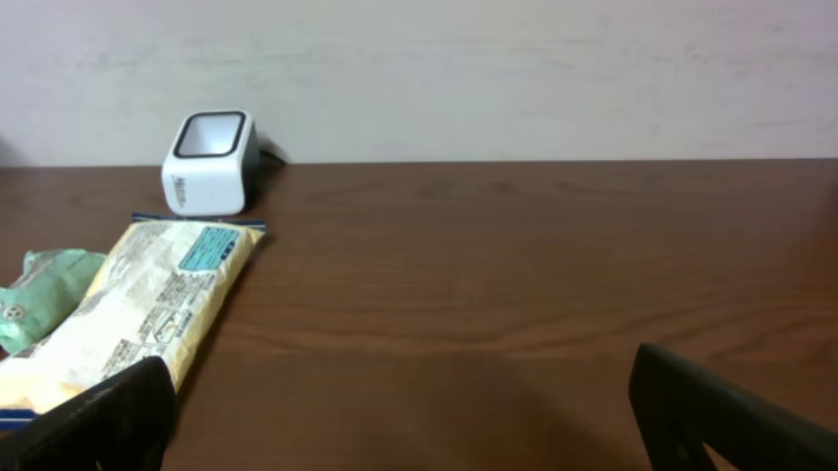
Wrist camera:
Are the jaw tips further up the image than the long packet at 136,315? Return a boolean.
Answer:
False
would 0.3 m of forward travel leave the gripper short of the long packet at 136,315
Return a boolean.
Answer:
False
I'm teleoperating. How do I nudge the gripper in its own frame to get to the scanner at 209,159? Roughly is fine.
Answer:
Left by 0.20 m / down by 0.06 m / forward by 0.40 m
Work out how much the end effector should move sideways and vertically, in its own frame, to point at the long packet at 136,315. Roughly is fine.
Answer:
Left by 0.18 m / down by 0.12 m
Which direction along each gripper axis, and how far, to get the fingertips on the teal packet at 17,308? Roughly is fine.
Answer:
Left by 0.28 m / down by 0.12 m / forward by 0.20 m
